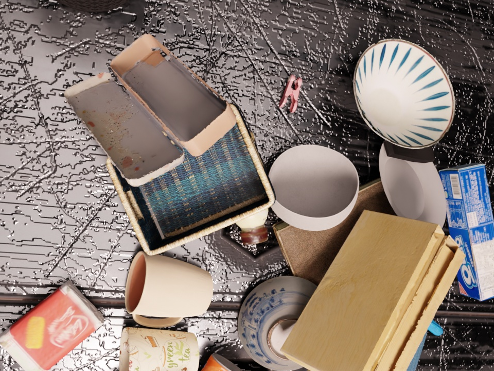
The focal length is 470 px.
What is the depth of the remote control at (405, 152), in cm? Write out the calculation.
Edges: (384, 149), (434, 155)
Real size parallel to the image plane ≈ 8.2 cm
Size in the image = √((434 − 384)² + (155 − 149)²) = 50 px
Depth = focal length × real size / size in the image = 470 × 8.2 / 50 = 77.1 cm
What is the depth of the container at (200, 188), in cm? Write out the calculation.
Edges: (125, 210), (258, 151)
Real size parallel to the image plane ≈ 19.5 cm
Size in the image = √((258 − 125)² + (210 − 151)²) = 145 px
Depth = focal length × real size / size in the image = 470 × 19.5 / 145 = 63.2 cm
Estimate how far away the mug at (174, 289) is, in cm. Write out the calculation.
Edges: (124, 289), (213, 289)
Real size parallel to the image plane ≈ 12.3 cm
Size in the image = 213 − 124 = 89 px
Depth = focal length × real size / size in the image = 470 × 12.3 / 89 = 65.0 cm
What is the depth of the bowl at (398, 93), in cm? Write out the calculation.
Edges: (403, 40), (404, 148)
Real size parallel to the image plane ≈ 17.0 cm
Size in the image = √((404 − 403)² + (148 − 40)²) = 108 px
Depth = focal length × real size / size in the image = 470 × 17.0 / 108 = 74.0 cm
